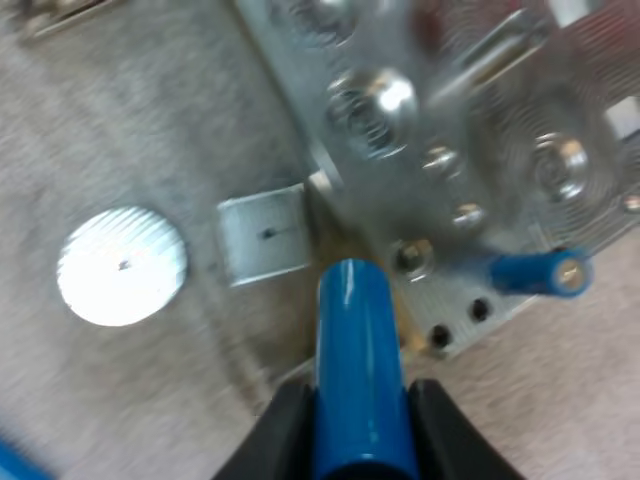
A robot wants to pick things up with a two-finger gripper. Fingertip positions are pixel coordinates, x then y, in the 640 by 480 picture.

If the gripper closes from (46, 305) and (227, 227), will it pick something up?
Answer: No

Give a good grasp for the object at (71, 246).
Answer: [[112, 343], [143, 191]]

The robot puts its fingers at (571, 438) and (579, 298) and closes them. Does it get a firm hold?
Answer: No

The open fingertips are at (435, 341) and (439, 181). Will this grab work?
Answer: No

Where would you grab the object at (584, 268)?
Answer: [[528, 228], [531, 323]]

